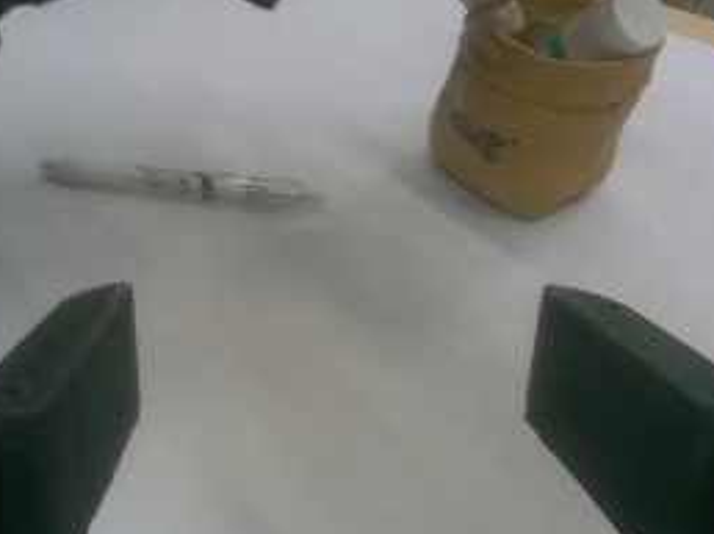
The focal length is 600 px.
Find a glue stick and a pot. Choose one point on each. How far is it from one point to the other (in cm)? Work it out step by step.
Glue stick: pixel (612, 20), depth ≈ 21.7 cm
Pot: pixel (529, 114), depth ≈ 24.4 cm
Offset in the image plane ≈ 3.3 cm
Depth offset = 24.4 - 21.7 = 2.7 cm
Straight-line distance = √(offset in the image plane² + depth offset²) = √(3.3² + 2.7²) = 4.3 cm
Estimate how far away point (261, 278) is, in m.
0.256
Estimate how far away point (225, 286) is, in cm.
25.3
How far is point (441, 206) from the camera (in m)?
0.286
